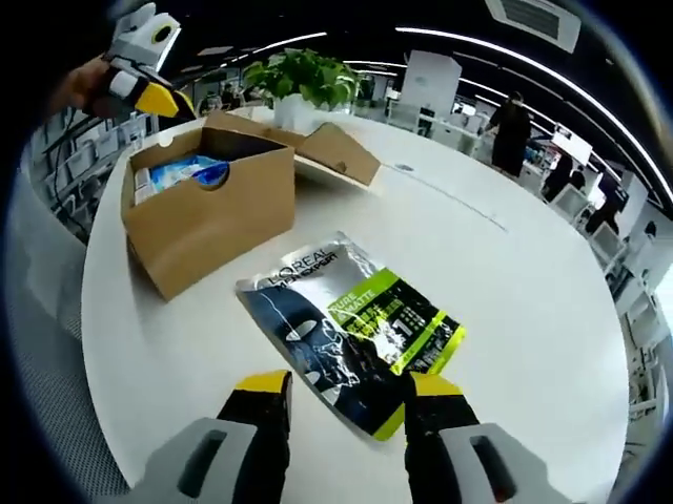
Q: Find the depth of the face-mask sachet near (352, 328). [meters]
A: It's 0.158 metres away.
Q: What is the distance between the camera and the cardboard shoe box near (210, 214)? [meters]
A: Estimated at 0.145 metres.
Q: what is distance of the surface at (422, 417) to the camera
[meters]
A: Depth: 0.067 metres.
Q: Of the surface at (230, 232) and the surface at (252, 128), which is a longer way from the camera?
A: Looks like the surface at (252, 128).
